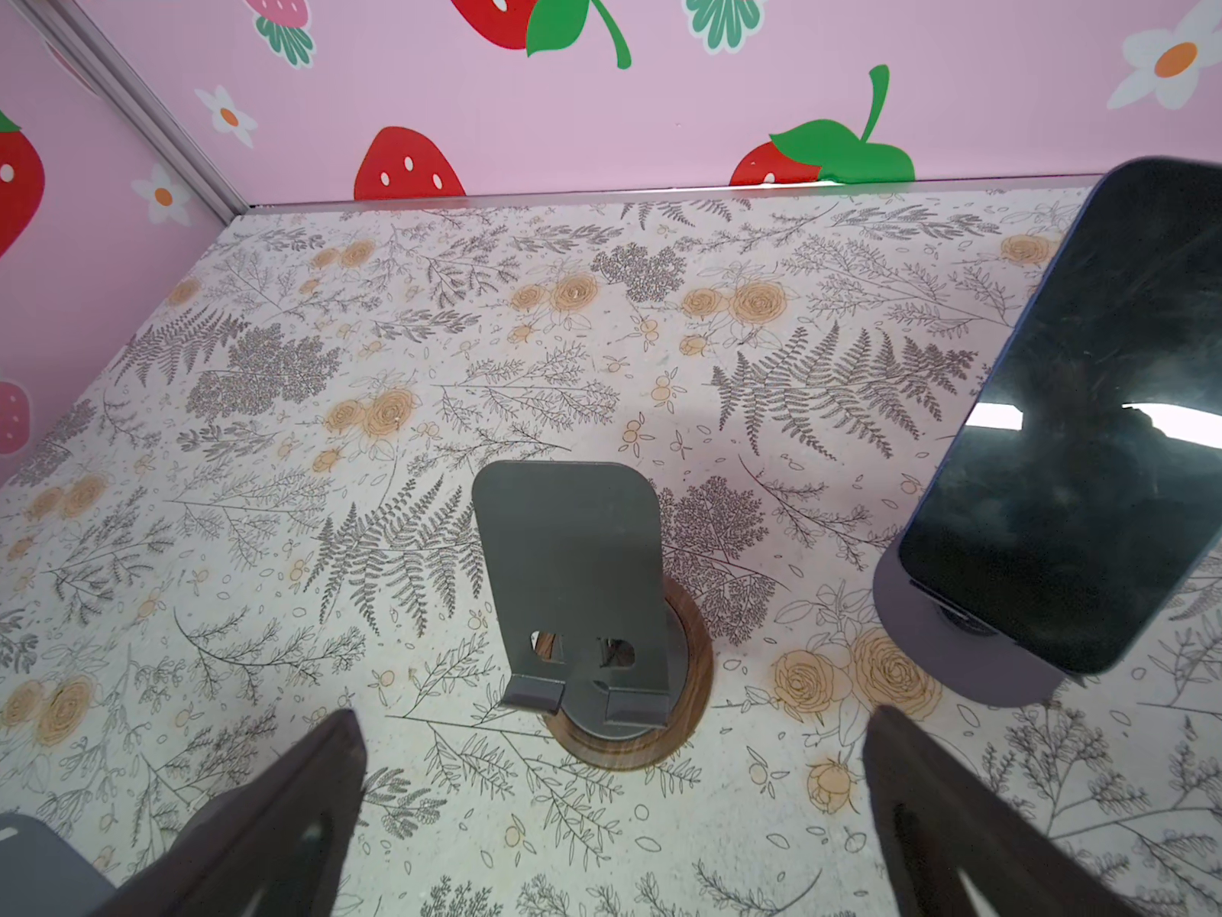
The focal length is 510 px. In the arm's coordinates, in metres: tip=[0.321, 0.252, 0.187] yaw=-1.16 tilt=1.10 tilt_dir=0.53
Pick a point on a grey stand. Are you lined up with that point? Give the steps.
Grey stand: at (981, 666)
Going straight down, the gripper lands at: (695, 799)
Gap right in the image ≈ 0.134 m
Gap up in the image ≈ 0.045 m
Image right, in the arm's axes = (cos(yaw), sin(yaw)) = (cos(-1.16), sin(-1.16)) = (0.399, -0.917)
Image up, in the arm's axes = (-sin(yaw), cos(yaw)) = (0.917, 0.399)
Move = gap right * image right + gap up * image up = 0.134 * (0.399, -0.917) + 0.045 * (0.917, 0.399) = (0.095, -0.105) m
New position = tip + move = (0.321, 0.252) + (0.095, -0.105) = (0.416, 0.147) m
Distance to move = sqrt(0.095^2 + (-0.105)^2) = 0.142 m
Lined up (within 0.02 m)? 0.142 >= 0.02, so no
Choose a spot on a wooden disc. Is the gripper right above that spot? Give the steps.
Wooden disc: at (604, 753)
Going straight down, the gripper lands at: (695, 799)
Gap right in the image ≈ -0.040 m
Gap up in the image ≈ 0.018 m
Image right, in the arm's axes = (cos(yaw), sin(yaw)) = (cos(-1.16), sin(-1.16)) = (0.399, -0.917)
Image up, in the arm's axes = (-sin(yaw), cos(yaw)) = (0.917, 0.399)
Move = gap right * image right + gap up * image up = -0.040 * (0.399, -0.917) + 0.018 * (0.917, 0.399) = (0.001, 0.044) m
New position = tip + move = (0.321, 0.252) + (0.001, 0.044) = (0.322, 0.296) m
Distance to move = sqrt(0.001^2 + 0.044^2) = 0.044 m
Lined up (within 0.02 m)? 0.044 >= 0.02, so no
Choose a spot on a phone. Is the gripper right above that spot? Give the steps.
Phone: at (1180, 351)
Going straight down, the gripper lands at: (695, 799)
Gap right in the image ≈ 0.166 m
Gap up in the image ≈ 0.095 m
Image right, in the arm's axes = (cos(yaw), sin(yaw)) = (cos(-1.16), sin(-1.16)) = (0.399, -0.917)
Image up, in the arm's axes = (-sin(yaw), cos(yaw)) = (0.917, 0.399)
Move = gap right * image right + gap up * image up = 0.166 * (0.399, -0.917) + 0.095 * (0.917, 0.399) = (0.153, -0.114) m
New position = tip + move = (0.321, 0.252) + (0.153, -0.114) = (0.474, 0.138) m
Distance to move = sqrt(0.153^2 + (-0.114)^2) = 0.191 m
Lined up (within 0.02 m)? 0.191 >= 0.02, so no
